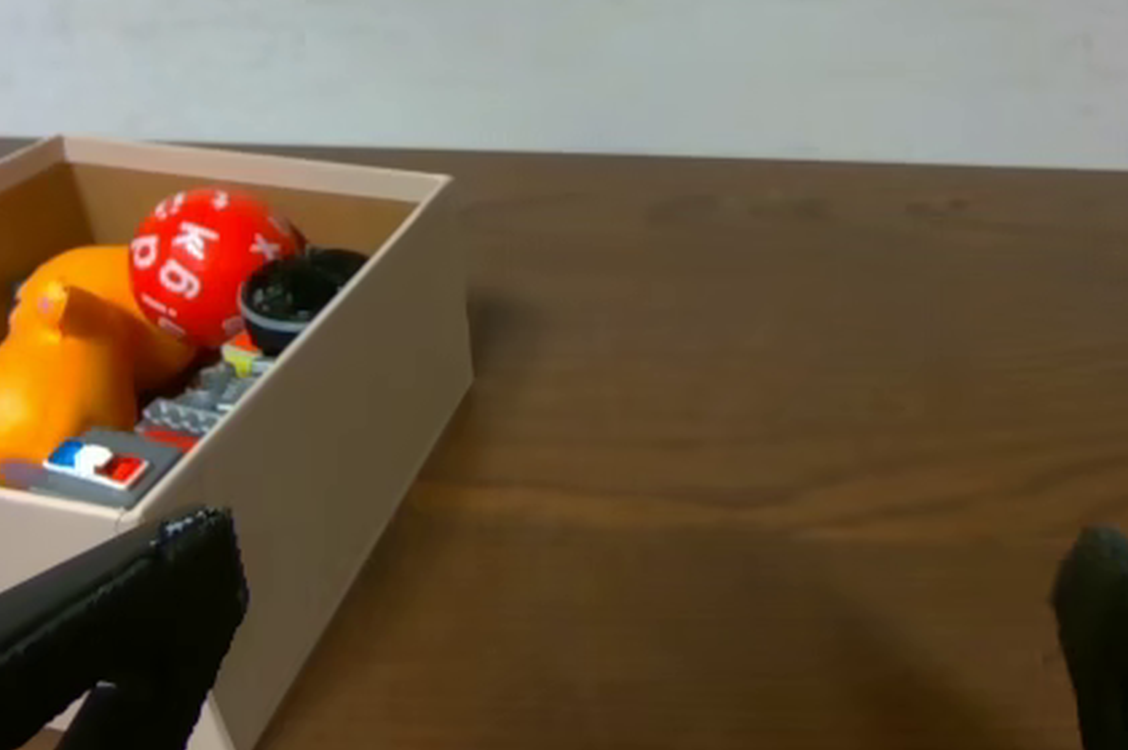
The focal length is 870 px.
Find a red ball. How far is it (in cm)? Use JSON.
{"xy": [210, 234], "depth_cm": 31.9}
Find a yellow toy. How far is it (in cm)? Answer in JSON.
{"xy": [87, 352], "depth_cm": 29.6}
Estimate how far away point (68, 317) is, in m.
0.296
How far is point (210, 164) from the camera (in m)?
0.359
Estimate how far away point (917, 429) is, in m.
0.373
